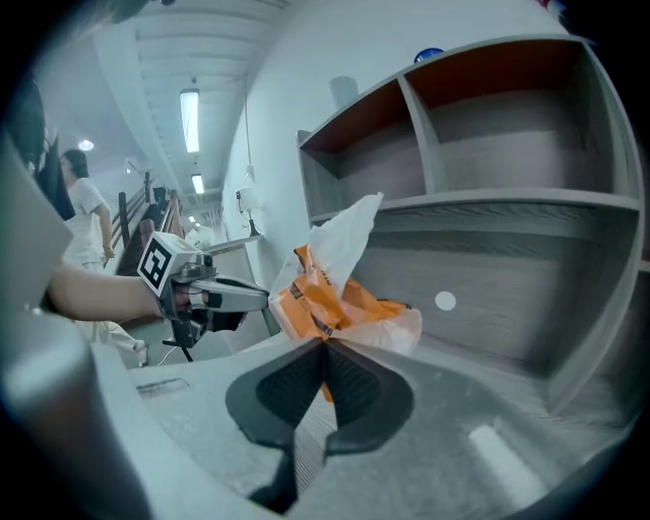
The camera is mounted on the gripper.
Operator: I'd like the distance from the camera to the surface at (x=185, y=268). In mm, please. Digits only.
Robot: 163
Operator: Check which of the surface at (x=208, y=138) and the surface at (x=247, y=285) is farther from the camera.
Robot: surface at (x=208, y=138)
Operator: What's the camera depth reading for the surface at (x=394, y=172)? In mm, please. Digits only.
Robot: 327
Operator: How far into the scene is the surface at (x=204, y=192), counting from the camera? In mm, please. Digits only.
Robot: 3406
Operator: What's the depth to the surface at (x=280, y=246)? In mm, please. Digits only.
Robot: 1015
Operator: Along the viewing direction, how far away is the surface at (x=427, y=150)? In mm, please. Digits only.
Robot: 165
